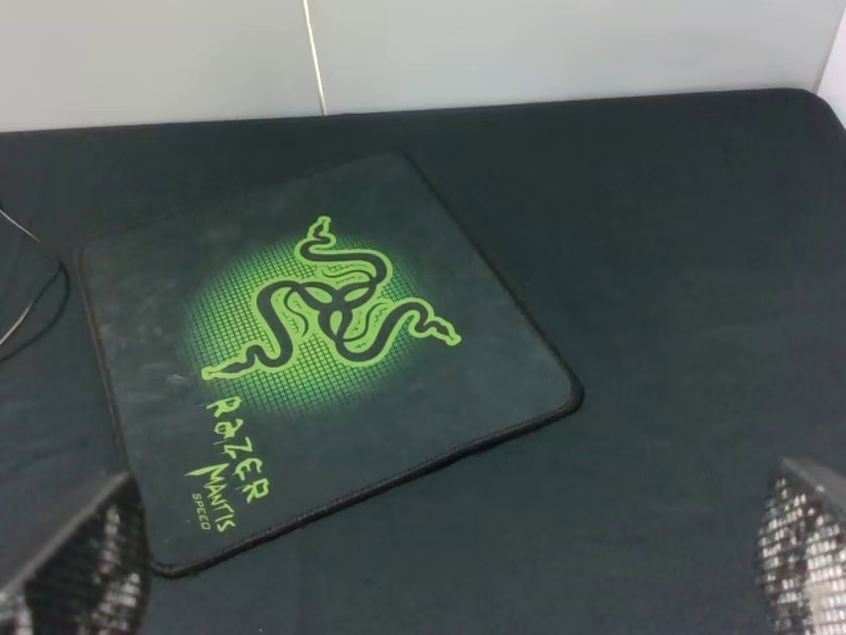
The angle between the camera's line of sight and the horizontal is 48°.
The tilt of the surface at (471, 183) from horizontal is 0°.
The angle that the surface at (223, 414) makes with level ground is 1°.
